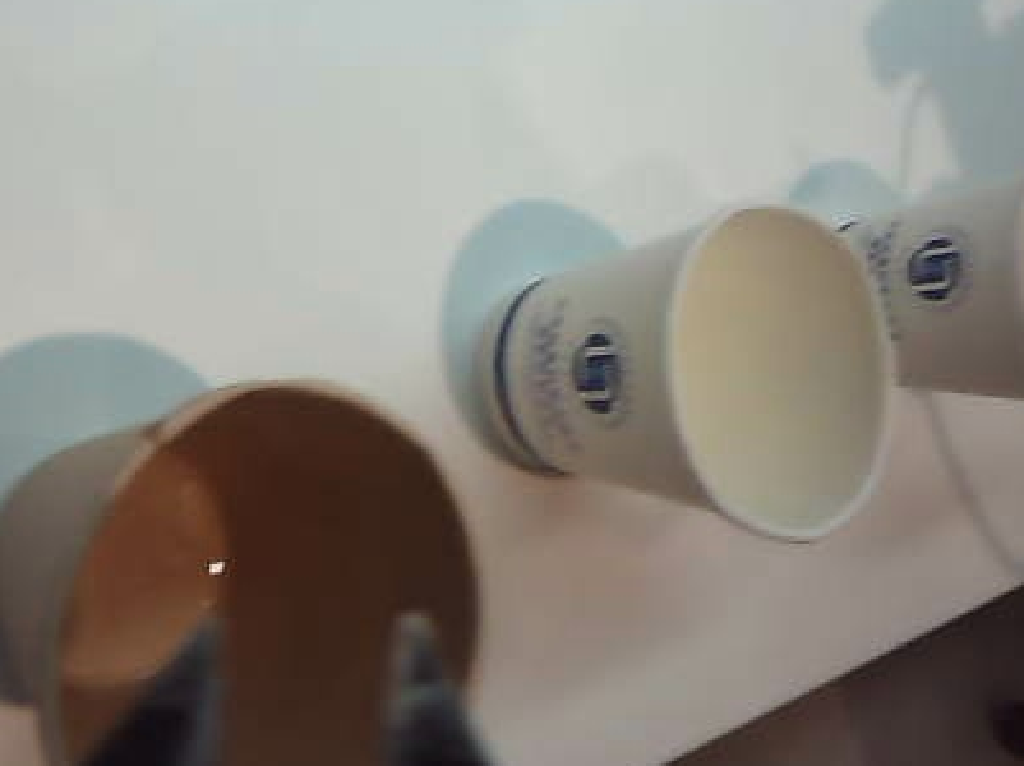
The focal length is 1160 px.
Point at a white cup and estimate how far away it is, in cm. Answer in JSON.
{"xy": [703, 363], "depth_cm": 28.1}
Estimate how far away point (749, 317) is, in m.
0.277
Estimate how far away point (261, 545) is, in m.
0.255
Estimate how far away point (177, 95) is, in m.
0.281
